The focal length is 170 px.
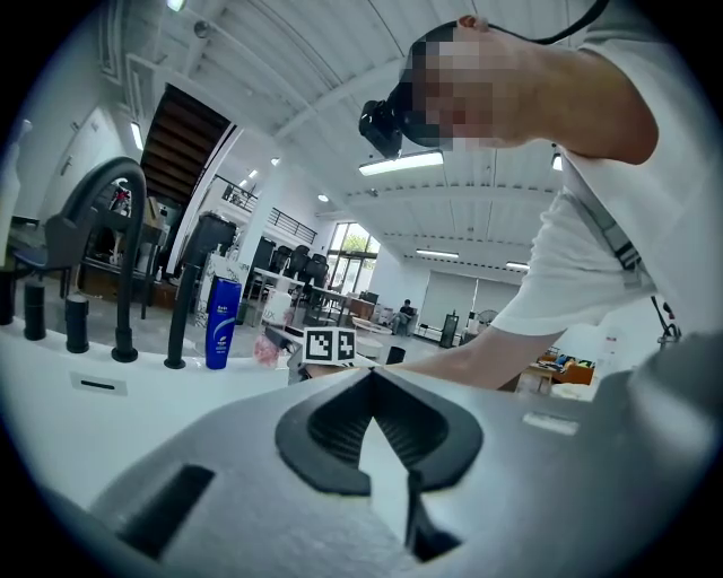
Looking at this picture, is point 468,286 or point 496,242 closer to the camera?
point 496,242

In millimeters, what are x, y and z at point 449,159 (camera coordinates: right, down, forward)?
(1169, -1746, 1882)

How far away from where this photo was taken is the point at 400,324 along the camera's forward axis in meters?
5.213

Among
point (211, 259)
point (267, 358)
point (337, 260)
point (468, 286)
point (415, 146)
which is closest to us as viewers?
point (267, 358)

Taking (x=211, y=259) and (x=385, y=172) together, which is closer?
(x=211, y=259)

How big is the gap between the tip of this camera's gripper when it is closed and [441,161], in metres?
2.360

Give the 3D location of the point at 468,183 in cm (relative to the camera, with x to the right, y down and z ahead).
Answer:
(160.9, -159.4, 215.7)

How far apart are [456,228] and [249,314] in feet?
14.318

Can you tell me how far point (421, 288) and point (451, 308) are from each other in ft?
3.683

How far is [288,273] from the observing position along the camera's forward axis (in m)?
2.990

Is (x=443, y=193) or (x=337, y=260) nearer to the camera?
(x=443, y=193)

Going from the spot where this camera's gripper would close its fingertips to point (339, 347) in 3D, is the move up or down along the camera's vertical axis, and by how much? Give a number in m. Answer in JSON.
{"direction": "down", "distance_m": 0.053}

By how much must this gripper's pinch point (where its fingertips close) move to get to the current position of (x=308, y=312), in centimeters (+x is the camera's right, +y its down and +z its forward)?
(-111.6, 46.9, 320.6)

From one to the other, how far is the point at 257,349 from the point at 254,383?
0.259 feet

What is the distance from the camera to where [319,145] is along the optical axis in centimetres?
220.6

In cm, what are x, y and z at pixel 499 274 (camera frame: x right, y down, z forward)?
(394.2, -33.1, 417.9)

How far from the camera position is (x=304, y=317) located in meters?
3.318

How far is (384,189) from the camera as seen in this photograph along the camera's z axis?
299.4 cm

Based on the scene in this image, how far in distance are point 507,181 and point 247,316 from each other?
13.911ft

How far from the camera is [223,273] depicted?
5.093 ft

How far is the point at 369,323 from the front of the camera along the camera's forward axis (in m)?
2.584

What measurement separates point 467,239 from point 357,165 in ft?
10.153

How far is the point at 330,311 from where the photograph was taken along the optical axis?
3.684m

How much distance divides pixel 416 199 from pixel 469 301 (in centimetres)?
357.7

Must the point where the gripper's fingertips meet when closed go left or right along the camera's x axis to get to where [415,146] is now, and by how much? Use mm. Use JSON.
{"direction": "right", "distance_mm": 672}

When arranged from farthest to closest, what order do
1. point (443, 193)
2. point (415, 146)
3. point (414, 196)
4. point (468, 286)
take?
point (468, 286), point (414, 196), point (443, 193), point (415, 146)

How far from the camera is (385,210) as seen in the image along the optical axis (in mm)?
3709
